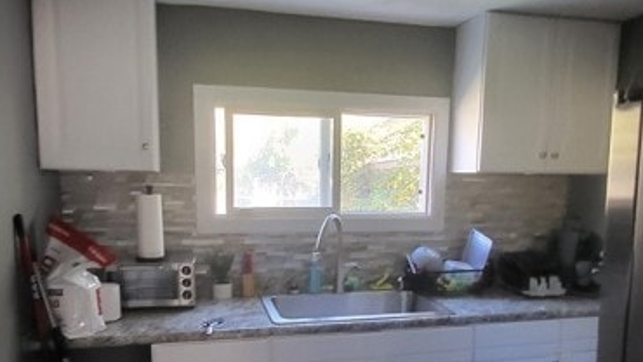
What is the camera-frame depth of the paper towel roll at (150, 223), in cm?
241.2
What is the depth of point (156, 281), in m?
2.373
